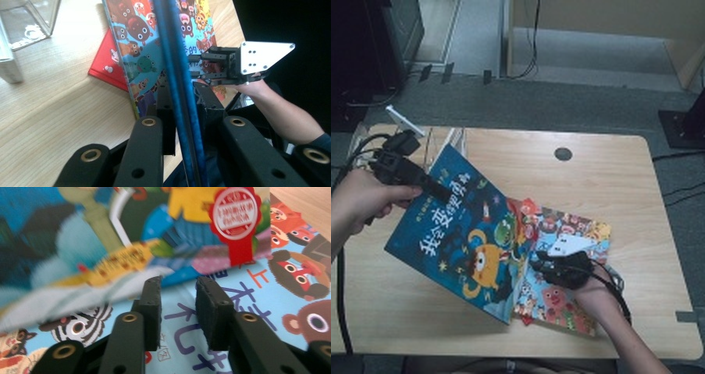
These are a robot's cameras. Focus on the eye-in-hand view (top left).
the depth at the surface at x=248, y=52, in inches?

around 11.1 in

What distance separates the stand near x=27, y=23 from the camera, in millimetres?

around 223 mm

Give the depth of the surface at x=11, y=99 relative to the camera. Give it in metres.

around 0.212 m

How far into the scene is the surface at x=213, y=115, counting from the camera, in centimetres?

around 7.9 cm

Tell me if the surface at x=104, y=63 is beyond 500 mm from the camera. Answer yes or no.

no

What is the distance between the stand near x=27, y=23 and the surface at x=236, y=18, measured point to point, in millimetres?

around 534 mm

